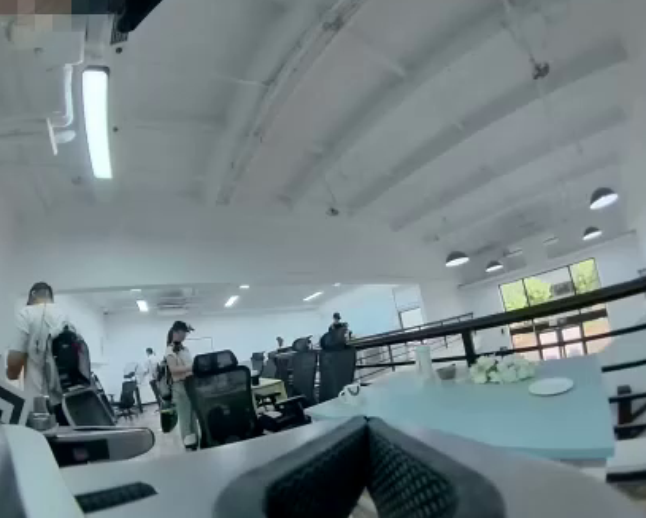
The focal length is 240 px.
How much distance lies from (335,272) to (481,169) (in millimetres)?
3459

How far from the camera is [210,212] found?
3.73 m

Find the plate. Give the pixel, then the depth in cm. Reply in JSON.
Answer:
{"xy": [549, 386], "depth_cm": 48.6}

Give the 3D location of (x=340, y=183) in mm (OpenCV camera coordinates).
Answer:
(285, -1336, 4244)

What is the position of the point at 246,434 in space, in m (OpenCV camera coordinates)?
(-0.636, 1.300, 1.525)

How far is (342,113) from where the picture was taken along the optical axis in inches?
113.99

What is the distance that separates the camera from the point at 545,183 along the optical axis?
3.78m

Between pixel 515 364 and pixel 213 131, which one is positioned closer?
pixel 515 364

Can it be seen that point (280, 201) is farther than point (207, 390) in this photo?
Yes

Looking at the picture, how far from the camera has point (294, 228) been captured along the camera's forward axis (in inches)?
174.82

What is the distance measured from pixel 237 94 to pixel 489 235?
6.36 meters

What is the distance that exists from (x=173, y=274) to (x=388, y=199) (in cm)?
399.9

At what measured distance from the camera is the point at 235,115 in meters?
2.47

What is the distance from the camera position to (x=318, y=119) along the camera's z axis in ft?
9.60

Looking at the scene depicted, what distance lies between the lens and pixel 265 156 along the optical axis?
10.908ft

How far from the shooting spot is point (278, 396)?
2.36 m

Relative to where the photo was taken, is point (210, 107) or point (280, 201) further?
point (280, 201)

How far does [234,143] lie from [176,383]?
8.998 feet
